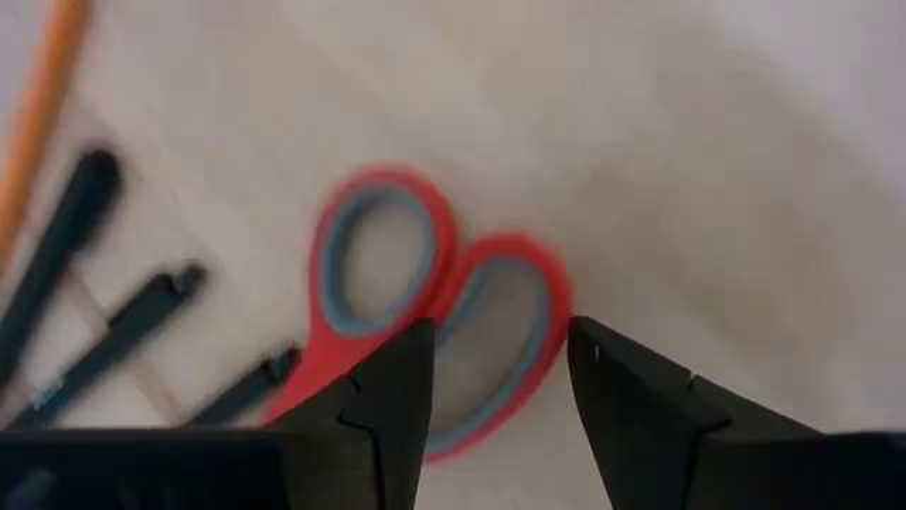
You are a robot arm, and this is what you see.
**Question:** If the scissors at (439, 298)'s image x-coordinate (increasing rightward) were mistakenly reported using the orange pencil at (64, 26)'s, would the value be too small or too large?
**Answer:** Too small

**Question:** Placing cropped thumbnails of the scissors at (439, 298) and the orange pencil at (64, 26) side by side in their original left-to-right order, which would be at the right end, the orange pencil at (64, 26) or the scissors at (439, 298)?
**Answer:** The scissors

